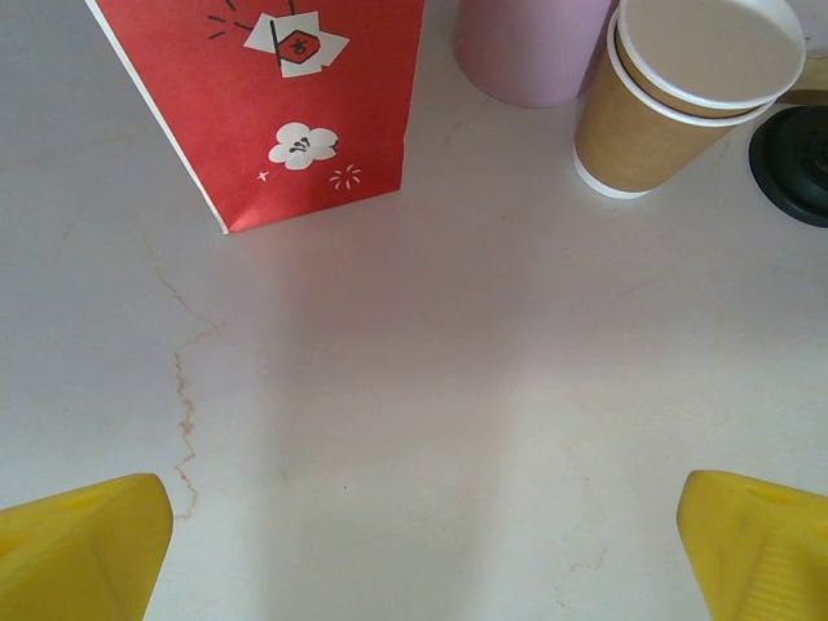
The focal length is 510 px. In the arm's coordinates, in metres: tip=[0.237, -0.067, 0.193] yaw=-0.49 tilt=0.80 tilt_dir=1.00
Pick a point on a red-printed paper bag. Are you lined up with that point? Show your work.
Red-printed paper bag: at (280, 97)
Spot straight below the gripper: (394, 495)
Error right in the picture ≈ -0.052 m
Error up in the picture ≈ 0.159 m
Picture right, in the arm's axes = (cos(yaw), sin(yaw)) = (cos(-0.49), sin(-0.49)) = (0.882, -0.471)
Picture up, in the arm's axes = (-sin(yaw), cos(yaw)) = (0.471, 0.882)
Move = error right × picture right + error up × picture up = -0.052 × (0.882, -0.471) + 0.159 × (0.471, 0.882) = (0.029, 0.165) m
Target = tip + move = (0.237, -0.067) + (0.029, 0.165) = (0.266, 0.098) m
Length of the move = √(0.029² + 0.165²) = 0.168 m
Lined up (within 0.02 m)? 0.168 ≥ 0.02, so no
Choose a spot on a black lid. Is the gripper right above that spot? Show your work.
Black lid: at (789, 148)
Spot straight below the gripper: (394, 495)
Error right in the picture ≈ 0.253 m
Error up in the picture ≈ 0.206 m
Picture right, in the arm's axes = (cos(yaw), sin(yaw)) = (cos(-0.49), sin(-0.49)) = (0.882, -0.471)
Picture up, in the arm's axes = (-sin(yaw), cos(yaw)) = (0.471, 0.882)
Move = error right × picture right + error up × picture up = 0.253 × (0.882, -0.471) + 0.206 × (0.471, 0.882) = (0.320, 0.063) m
Target = tip + move = (0.237, -0.067) + (0.320, 0.063) = (0.557, -0.004) m
Length of the move = √(0.320² + 0.063²) = 0.326 m
Lined up (within 0.02 m)? 0.326 ≥ 0.02, so no
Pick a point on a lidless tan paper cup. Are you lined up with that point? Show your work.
Lidless tan paper cup: at (634, 142)
Spot straight below the gripper: (394, 495)
Error right in the picture ≈ 0.124 m
Error up in the picture ≈ 0.174 m
Picture right, in the arm's axes = (cos(yaw), sin(yaw)) = (cos(-0.49), sin(-0.49)) = (0.882, -0.471)
Picture up, in the arm's axes = (-sin(yaw), cos(yaw)) = (0.471, 0.882)
Move = error right × picture right + error up × picture up = 0.124 × (0.882, -0.471) + 0.174 × (0.471, 0.882) = (0.191, 0.095) m
Target = tip + move = (0.237, -0.067) + (0.191, 0.095) = (0.428, 0.028) m
Length of the move = √(0.191² + 0.095²) = 0.213 m
Lined up (within 0.02 m)? 0.213 ≥ 0.02, so no
